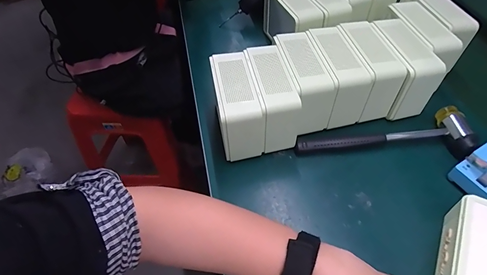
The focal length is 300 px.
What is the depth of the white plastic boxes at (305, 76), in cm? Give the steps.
Endpoints: (296, 33), (321, 130)
Physical size ≈ 15.7 cm
Size in the image = √((321 − 296)² + (130 − 33)²) = 100 px
Distance = focal length × physical size ÷ size in the image = 300 × 15.7 ÷ 100 = 47.1 cm
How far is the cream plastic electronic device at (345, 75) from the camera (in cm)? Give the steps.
Endpoints: (334, 27), (352, 124)
Physical size ≈ 15.8 cm
Size in the image = √((352 − 334)² + (124 − 27)²) = 99 px
Distance = focal length × physical size ÷ size in the image = 300 × 15.8 ÷ 99 = 47.9 cm
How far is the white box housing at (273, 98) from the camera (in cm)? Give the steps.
Endpoints: (268, 45), (286, 148)
Physical size ≈ 16.2 cm
Size in the image = √((286 − 268)² + (148 − 45)²) = 105 px
Distance = focal length × physical size ÷ size in the image = 300 × 16.2 ÷ 105 = 46.3 cm
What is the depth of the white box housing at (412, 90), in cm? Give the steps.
Endpoints: (398, 19), (412, 116)
Physical size ≈ 15.8 cm
Size in the image = √((412 − 398)² + (116 − 19)²) = 98 px
Distance = focal length × physical size ÷ size in the image = 300 × 15.8 ÷ 98 = 48.4 cm
